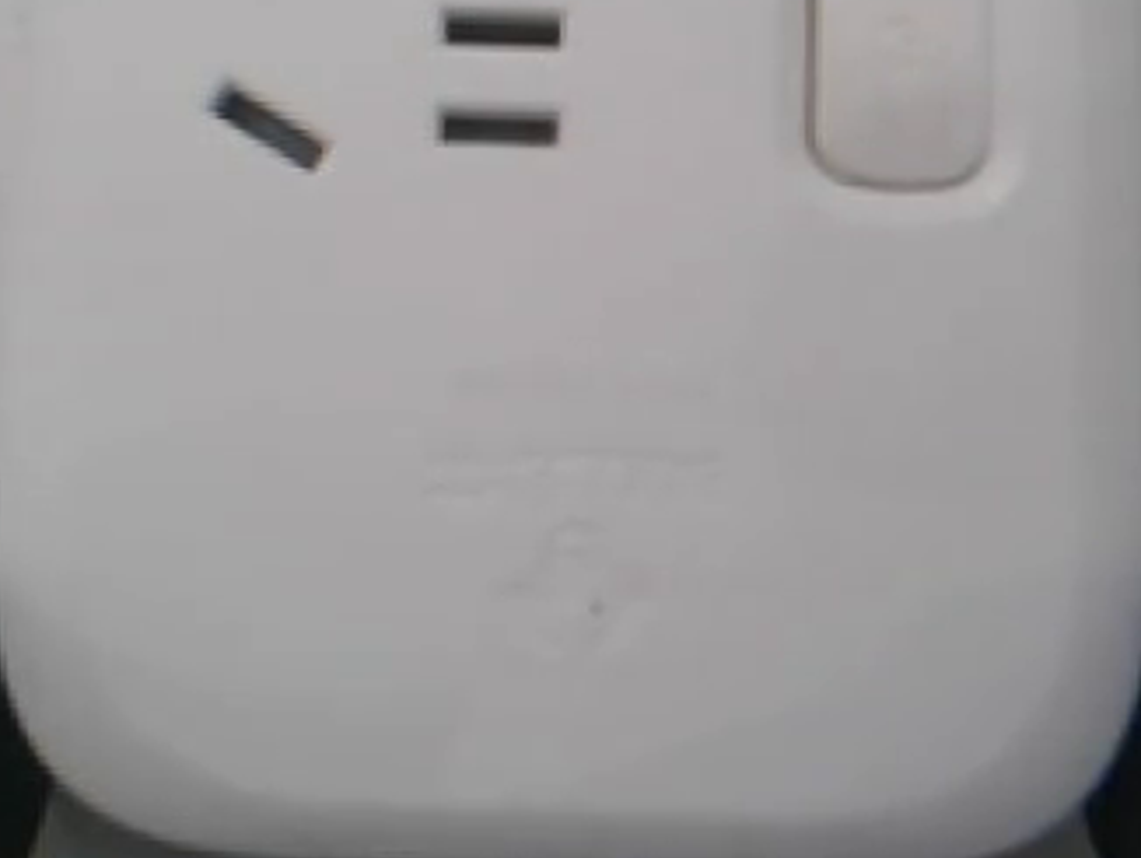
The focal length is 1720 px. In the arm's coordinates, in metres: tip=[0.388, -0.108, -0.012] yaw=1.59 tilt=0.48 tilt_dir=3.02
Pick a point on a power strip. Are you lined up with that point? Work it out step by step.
Power strip: at (561, 358)
Going straight down, the gripper lands at: (577, 668)
Error right in the picture ≈ -0.003 m
Error up in the picture ≈ 0.021 m
Picture right, in the arm's axes = (cos(yaw), sin(yaw)) = (cos(1.59), sin(1.59)) = (-0.019, 1.000)
Picture up, in the arm's axes = (-sin(yaw), cos(yaw)) = (-1.000, -0.019)
Move = error right · picture right + error up · picture up = -0.003 · (-0.019, 1.000) + 0.021 · (-1.000, -0.019) = (-0.021, -0.003) m
New position = tip + move = (0.388, -0.108) + (-0.021, -0.003) = (0.367, -0.111) m
Length of the move = √((-0.021)² + (-0.003)²) = 0.021 m
Lined up (within 0.02 m)? 0.021 ≥ 0.02, so no
